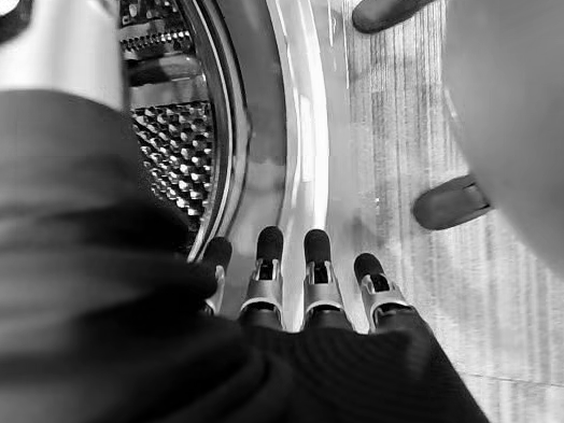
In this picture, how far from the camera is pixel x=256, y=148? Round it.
Around 30 centimeters.
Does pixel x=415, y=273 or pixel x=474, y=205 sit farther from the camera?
Pixel x=415, y=273, by depth.
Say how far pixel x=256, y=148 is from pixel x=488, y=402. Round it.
About 56 centimeters.
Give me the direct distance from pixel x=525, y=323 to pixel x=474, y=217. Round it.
Somewhere around 19 centimeters.
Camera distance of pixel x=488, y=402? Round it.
Estimated at 55 centimeters.
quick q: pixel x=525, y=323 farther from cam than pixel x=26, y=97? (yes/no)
yes
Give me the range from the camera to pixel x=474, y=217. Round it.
Estimated at 51 centimeters.
